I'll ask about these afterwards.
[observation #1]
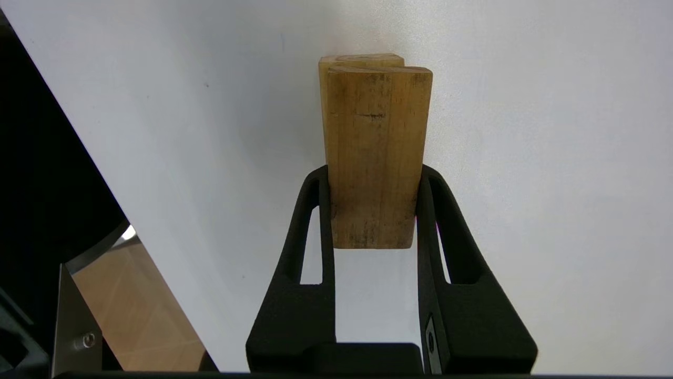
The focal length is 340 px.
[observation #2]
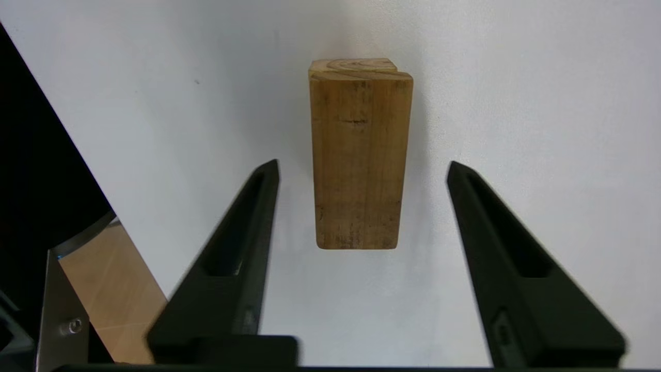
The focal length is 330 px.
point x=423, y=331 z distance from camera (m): 0.26
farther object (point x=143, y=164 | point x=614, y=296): point x=614, y=296
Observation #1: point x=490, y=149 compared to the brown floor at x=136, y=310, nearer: point x=490, y=149
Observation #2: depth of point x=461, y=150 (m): 0.18
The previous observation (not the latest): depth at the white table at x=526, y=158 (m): 0.21
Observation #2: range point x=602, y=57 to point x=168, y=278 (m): 0.28
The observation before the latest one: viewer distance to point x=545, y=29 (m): 0.18
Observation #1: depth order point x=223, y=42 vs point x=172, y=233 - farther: point x=172, y=233
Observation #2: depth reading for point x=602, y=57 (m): 0.17
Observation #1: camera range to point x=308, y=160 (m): 0.20
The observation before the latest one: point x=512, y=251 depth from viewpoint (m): 0.24
